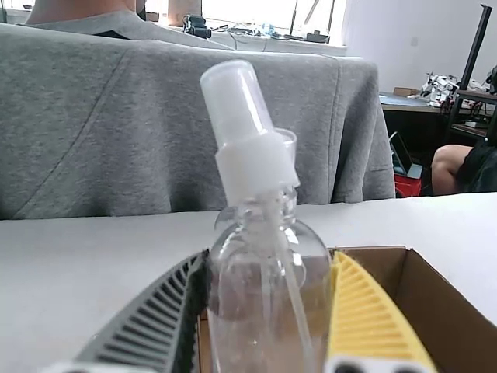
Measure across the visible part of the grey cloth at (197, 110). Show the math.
Real size ≈ 17.7 cm
Edge pixels: (197, 48), (197, 210)
Apparent size = 210 - 48 = 162 px
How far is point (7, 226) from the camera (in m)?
0.334
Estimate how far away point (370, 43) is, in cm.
214.2
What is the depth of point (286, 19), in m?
2.337
